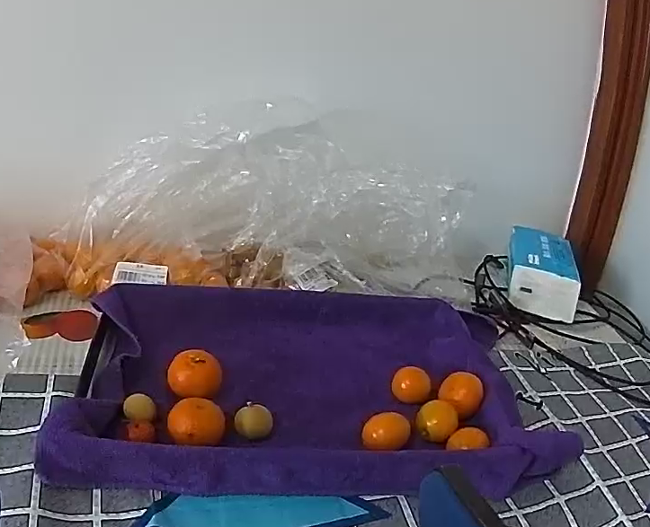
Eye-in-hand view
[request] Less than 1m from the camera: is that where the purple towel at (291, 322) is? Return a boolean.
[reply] True
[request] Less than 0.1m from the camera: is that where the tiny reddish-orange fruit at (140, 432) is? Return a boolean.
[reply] False
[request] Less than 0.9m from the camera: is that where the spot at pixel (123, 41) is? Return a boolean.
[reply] True
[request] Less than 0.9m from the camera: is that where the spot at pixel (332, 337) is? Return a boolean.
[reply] True
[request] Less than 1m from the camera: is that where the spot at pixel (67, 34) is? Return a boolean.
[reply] True
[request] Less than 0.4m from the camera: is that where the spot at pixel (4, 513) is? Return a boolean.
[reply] True
